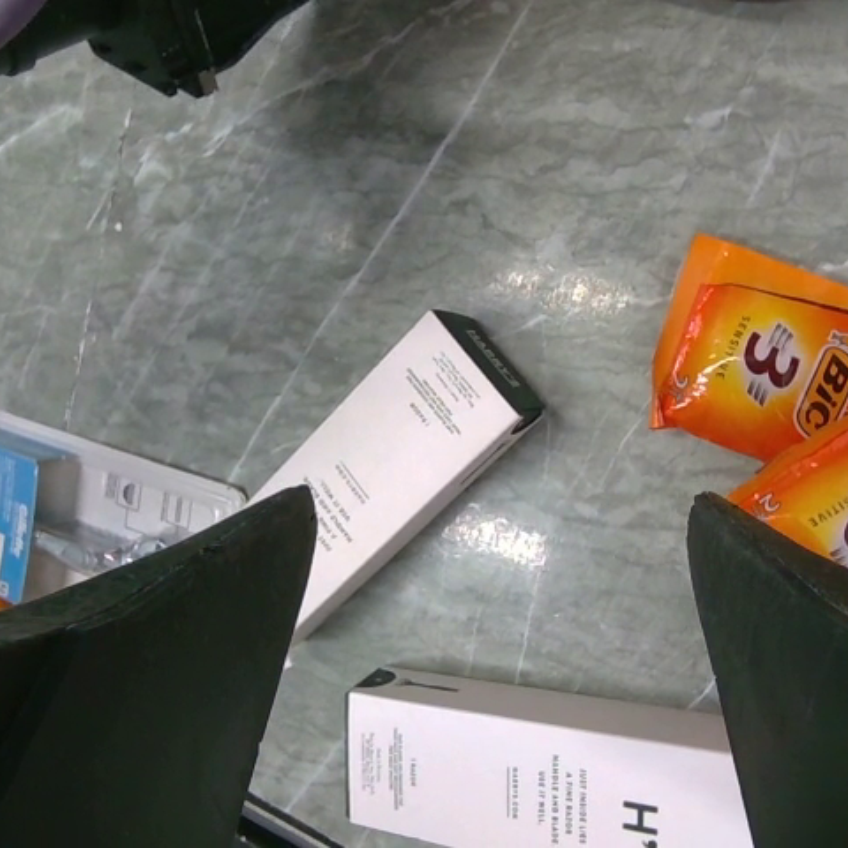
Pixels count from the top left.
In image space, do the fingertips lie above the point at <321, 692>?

Yes.

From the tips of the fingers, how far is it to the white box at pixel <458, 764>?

The white box at pixel <458, 764> is 166 millimetres away.

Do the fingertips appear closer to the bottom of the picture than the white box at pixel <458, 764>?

No.

